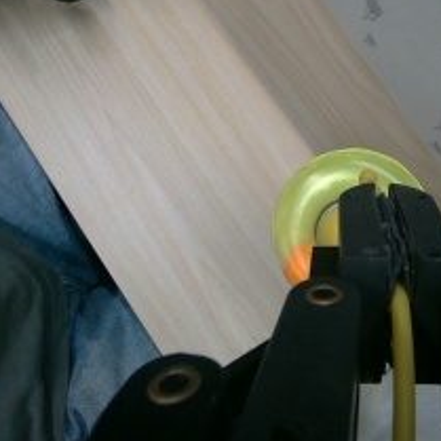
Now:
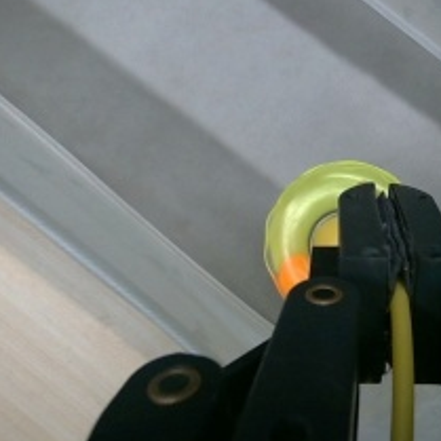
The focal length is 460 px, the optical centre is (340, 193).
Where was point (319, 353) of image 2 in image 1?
on the gripper
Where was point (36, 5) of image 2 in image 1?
out of view
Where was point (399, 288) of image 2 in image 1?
on the gripper
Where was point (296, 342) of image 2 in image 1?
on the gripper
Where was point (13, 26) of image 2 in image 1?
out of view
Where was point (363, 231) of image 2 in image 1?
on the gripper
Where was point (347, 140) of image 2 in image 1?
out of view
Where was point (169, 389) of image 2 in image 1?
on the gripper
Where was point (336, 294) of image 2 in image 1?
on the gripper
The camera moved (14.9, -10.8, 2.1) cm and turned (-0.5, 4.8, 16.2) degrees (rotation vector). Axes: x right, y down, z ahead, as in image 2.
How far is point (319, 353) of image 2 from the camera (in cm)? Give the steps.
Match in image 1: it moves with the camera, so can't triangulate
Depth: about 6.1 cm
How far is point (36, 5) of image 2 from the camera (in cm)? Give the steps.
Match in image 1: out of view, so can't triangulate
Depth: about 38.3 cm
